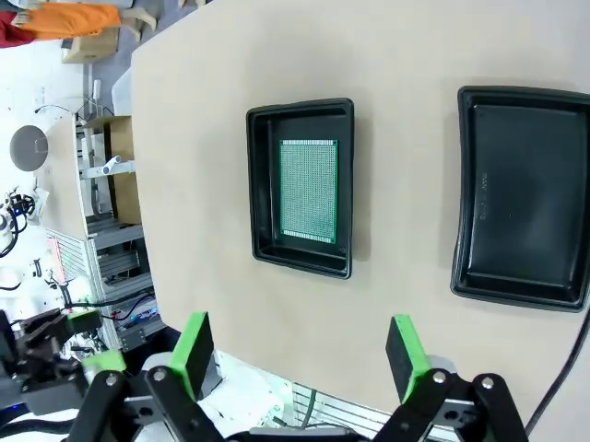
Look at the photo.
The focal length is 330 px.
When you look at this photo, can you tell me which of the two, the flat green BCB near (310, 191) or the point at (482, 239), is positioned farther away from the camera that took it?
the flat green BCB near (310, 191)
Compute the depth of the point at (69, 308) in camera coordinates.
132.7 cm
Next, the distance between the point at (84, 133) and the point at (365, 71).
224.8 cm
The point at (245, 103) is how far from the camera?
41.6 cm
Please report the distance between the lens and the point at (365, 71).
31.5 cm
